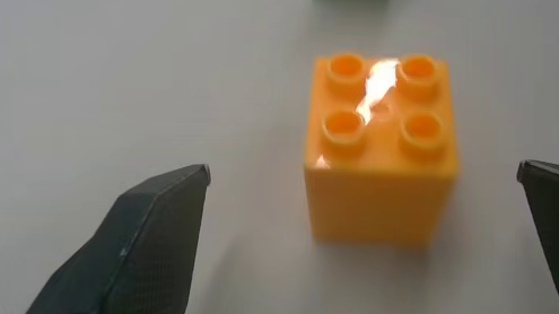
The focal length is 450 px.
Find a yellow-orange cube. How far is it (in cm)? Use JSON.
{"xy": [381, 148], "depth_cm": 9.2}
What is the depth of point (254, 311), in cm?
10.4
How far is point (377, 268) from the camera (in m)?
0.110
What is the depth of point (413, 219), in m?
0.101
